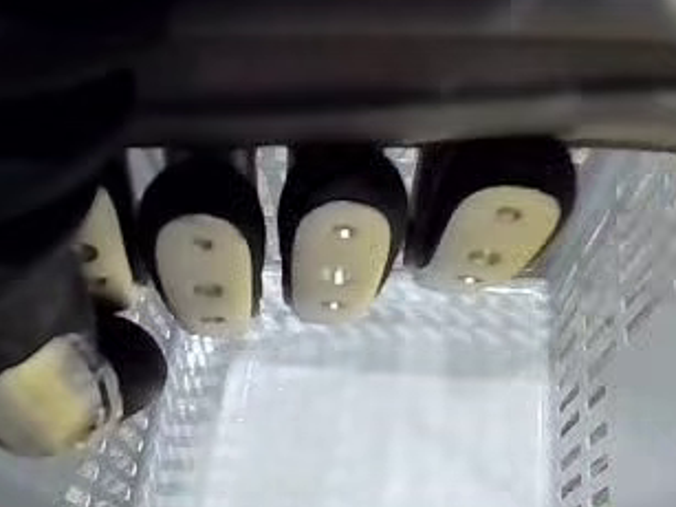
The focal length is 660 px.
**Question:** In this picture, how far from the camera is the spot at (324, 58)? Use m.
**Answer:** 0.068

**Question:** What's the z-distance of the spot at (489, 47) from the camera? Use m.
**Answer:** 0.069

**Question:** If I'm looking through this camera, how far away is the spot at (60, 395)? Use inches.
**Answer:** 3.2

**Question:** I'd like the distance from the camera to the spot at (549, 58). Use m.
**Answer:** 0.070

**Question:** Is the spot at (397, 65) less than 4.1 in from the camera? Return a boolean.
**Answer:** True

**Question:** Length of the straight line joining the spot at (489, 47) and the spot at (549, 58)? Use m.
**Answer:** 0.006

